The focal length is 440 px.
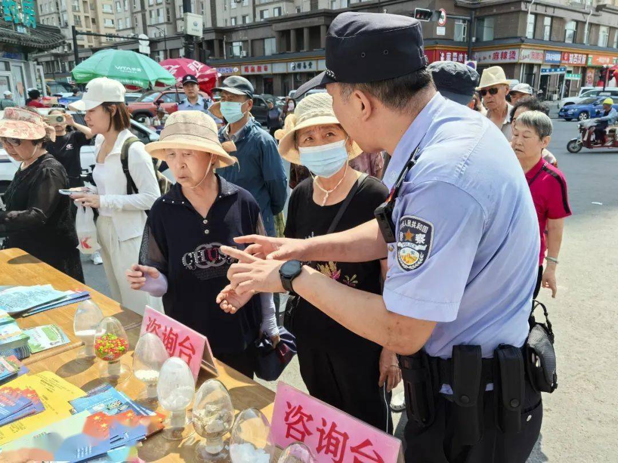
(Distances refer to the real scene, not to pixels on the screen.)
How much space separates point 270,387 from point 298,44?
39.6 metres

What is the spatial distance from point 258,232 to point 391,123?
1266mm

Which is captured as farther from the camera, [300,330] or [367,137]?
[300,330]

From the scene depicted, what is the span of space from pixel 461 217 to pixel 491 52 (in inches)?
1379

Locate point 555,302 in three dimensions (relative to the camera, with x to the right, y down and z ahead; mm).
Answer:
(2329, 668, 4184)

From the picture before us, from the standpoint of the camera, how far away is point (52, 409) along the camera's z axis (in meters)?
1.40

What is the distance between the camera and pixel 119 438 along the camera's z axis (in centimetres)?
125

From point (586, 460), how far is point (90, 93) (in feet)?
12.3

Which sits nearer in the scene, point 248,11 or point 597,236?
point 597,236

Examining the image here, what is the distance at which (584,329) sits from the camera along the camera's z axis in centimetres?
367

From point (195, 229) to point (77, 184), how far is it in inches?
162

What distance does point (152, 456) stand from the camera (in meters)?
1.26

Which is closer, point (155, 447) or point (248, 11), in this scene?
point (155, 447)

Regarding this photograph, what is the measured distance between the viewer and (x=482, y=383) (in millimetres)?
1185

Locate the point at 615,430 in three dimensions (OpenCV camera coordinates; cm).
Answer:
(177, 115, 255)

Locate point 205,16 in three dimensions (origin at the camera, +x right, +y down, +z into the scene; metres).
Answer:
(-11.00, -22.75, 46.84)

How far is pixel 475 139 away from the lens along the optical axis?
40.2 inches

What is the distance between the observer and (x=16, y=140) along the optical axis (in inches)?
120

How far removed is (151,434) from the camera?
1.33 m

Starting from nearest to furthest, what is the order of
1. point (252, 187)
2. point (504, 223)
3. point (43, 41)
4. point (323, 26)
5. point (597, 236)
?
point (504, 223) < point (252, 187) < point (597, 236) < point (43, 41) < point (323, 26)

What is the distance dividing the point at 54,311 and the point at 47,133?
2310 millimetres

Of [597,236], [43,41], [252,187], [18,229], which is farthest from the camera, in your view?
[43,41]

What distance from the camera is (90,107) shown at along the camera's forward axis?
3043 mm
